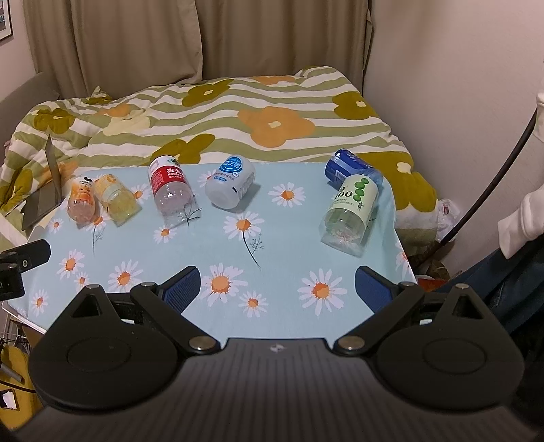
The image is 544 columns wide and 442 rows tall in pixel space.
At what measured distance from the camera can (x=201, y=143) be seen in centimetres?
76.6

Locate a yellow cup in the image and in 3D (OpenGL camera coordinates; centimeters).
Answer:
[116,199], at (-25.1, 2.1, -34.1)

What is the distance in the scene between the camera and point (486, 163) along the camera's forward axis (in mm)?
493

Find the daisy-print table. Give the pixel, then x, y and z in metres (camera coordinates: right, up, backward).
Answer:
(272,245), at (-0.005, -0.044, -0.345)

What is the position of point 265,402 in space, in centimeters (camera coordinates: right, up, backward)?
(-0.2, -3.6, -3.9)

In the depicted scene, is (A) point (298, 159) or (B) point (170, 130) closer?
(A) point (298, 159)

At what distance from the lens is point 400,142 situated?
0.755 meters

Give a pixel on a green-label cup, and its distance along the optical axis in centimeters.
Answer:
[352, 207], 30.1 centimeters

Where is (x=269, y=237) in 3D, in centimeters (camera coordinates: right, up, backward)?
(-0.9, -3.5, -35.3)

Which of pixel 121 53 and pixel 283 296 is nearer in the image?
pixel 283 296

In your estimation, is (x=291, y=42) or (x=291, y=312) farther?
(x=291, y=42)

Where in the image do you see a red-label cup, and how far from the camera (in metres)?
(170, 192), 0.351 metres

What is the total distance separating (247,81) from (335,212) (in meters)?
1.071

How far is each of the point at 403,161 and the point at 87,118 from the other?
1.293 metres

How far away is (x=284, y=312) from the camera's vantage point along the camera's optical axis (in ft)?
0.924

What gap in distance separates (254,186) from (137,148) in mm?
681

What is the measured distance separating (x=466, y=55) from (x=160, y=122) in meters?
1.140

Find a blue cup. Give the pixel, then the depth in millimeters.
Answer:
(350, 168), 366 millimeters

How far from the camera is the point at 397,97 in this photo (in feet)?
2.953

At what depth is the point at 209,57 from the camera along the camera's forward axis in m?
1.150

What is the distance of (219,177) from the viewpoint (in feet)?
1.142

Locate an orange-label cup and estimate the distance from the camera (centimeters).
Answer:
[81, 197], 34.3 centimeters

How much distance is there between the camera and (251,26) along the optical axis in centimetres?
105.8
